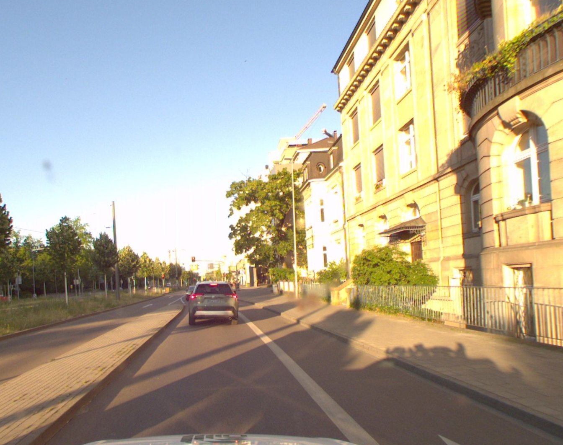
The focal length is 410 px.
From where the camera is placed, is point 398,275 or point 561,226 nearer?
point 561,226

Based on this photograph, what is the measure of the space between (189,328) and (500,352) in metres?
9.18

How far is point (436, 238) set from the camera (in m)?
19.3

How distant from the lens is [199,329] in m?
13.2

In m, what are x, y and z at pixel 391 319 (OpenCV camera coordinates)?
(3.43, 3.18, 13.82)

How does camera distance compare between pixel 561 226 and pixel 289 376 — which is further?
pixel 561 226

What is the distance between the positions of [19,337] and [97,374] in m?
8.66

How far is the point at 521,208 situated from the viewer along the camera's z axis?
34.7 ft

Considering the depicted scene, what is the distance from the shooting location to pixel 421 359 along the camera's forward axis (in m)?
7.55

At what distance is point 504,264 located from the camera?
11.1m

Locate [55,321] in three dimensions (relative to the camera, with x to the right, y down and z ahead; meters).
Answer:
(-10.17, 4.29, 16.34)

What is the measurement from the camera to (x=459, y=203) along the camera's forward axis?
58.1 feet

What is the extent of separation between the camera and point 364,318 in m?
14.7

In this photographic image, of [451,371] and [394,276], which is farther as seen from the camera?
[394,276]

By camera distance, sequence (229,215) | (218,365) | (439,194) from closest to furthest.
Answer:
(218,365)
(439,194)
(229,215)

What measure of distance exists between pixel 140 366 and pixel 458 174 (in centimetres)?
1481

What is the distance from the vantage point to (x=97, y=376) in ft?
18.9

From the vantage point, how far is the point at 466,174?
56.7 ft

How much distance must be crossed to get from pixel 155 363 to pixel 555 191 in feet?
29.5

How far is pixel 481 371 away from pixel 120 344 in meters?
7.45

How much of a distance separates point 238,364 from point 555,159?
784 cm

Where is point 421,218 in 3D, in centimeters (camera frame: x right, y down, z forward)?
(619, -5, 2052)

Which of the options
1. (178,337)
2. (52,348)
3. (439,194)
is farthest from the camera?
(439,194)
